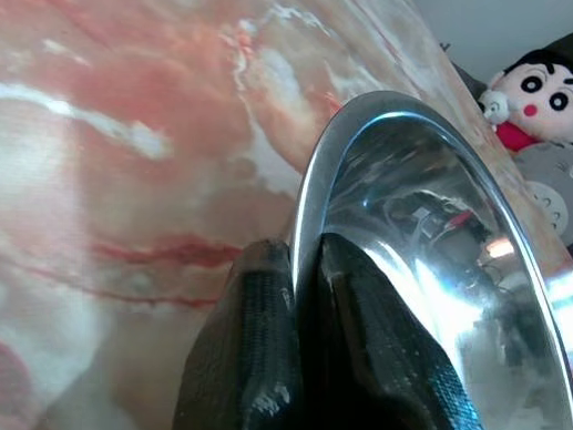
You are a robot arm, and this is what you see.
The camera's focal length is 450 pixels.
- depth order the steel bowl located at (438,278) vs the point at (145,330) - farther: the steel bowl located at (438,278)
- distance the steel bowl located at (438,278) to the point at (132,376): 141 mm
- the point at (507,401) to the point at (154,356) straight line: 152 mm
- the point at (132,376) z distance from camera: 113 mm
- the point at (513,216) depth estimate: 200 mm
